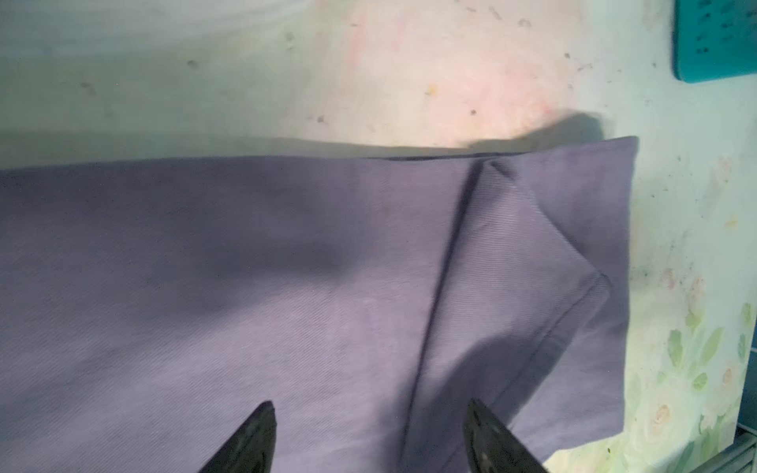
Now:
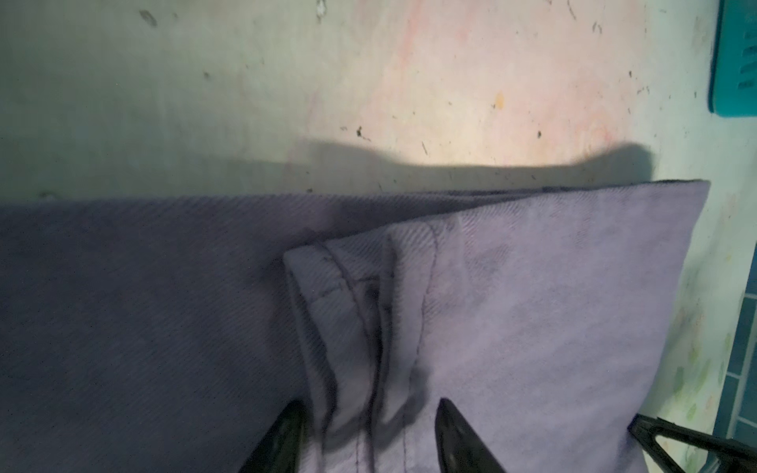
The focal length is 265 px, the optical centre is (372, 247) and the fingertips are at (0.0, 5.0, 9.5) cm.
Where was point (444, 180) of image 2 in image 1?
[388, 150]
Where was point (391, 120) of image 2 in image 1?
[344, 110]
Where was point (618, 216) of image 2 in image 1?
[540, 174]
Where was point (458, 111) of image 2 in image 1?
[397, 100]
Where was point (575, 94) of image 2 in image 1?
[507, 78]
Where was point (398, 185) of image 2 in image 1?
[350, 154]
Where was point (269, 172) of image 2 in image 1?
[261, 148]
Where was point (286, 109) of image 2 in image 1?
[270, 108]
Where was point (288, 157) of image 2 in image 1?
[272, 138]
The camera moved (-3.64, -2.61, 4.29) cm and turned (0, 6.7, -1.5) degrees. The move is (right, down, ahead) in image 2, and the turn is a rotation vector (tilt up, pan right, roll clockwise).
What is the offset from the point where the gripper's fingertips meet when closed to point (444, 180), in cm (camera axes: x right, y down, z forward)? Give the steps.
Same point in image 1: (388, 150)
Lens distortion: small
Corrected for the turn = (388, 150) rotated by (0, -6.7, 1.5) degrees = (360, 150)
Shift in x = 360 − 444 = -84 px
Pixels from centre = 360 − 372 = -12 px
Depth = (focal length × move right − pixels from centre × move ahead) / shift = (265 × (-3.64) − (-12) × 4.29) / (-84) = (-964.6 − (-51.48)) / (-84) = -913.12 / (-84) = 10.9 cm
Right of the camera ≈ 3.0 cm
Down from the camera ≈ -2.6 cm
Offset = (right, down, depth) − fingertips = (3.0, -2.6, 10.9) − (0.0, 5.0, 9.5) = (3.0, -7.6, 1.4) cm
Would closing now pinch that exact spot? no
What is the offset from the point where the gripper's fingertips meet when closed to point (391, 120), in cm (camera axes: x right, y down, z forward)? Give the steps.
Same point in image 1: (344, 110)
Lens distortion: small
Corrected for the turn = (344, 110) rotated by (0, -6.7, 1.5) degrees = (316, 106)
Shift in x = 316 − 391 = -75 px
Pixels from centre = 316 − 372 = -56 px
Depth = (focal length × move right − pixels from centre × move ahead) / shift = (265 × (-3.64) − (-56) × 4.29) / (-75) = (-964.6 − (-240.24)) / (-75) = -724.36 / (-75) = 9.7 cm
Right of the camera ≈ 0.7 cm
Down from the camera ≈ -4.3 cm
Offset = (right, down, depth) − fingertips = (0.7, -4.3, 9.7) − (0.0, 5.0, 9.5) = (0.7, -9.3, 0.2) cm
Would closing now pinch that exact spot? no
